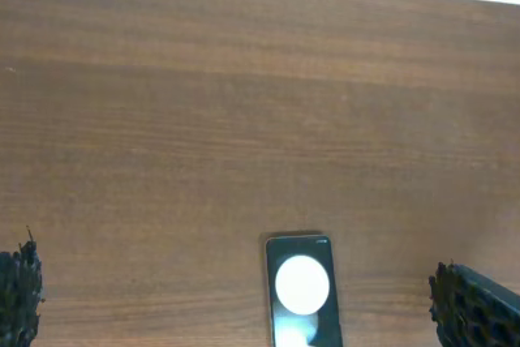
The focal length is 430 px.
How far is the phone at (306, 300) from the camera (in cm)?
45.0
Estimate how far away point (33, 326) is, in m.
0.094
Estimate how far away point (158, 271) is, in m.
0.414
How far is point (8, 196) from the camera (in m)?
0.412
